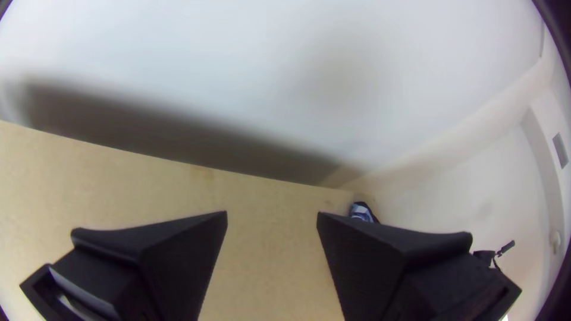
Input: Is the surface at column 433, row 225 further away from the camera than the surface at column 114, row 170?
Output: Yes.
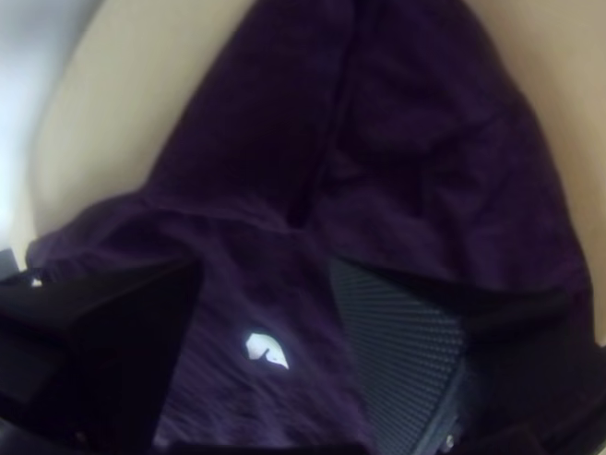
Input: Is the surface at column 249, row 379 further away from the camera than the surface at column 69, row 15?
Output: No.
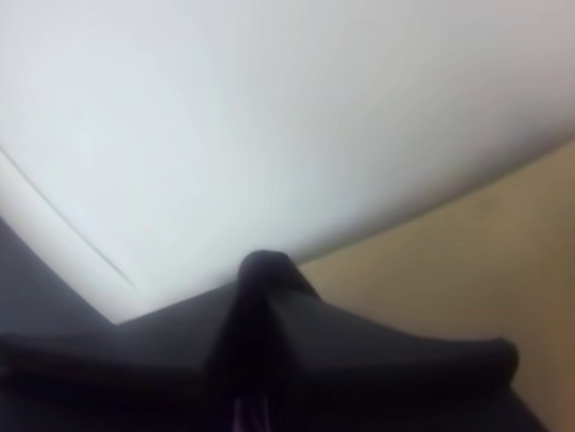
Input: Is the surface at column 66, row 60 further away from the camera than the surface at column 490, row 311?
Output: Yes.
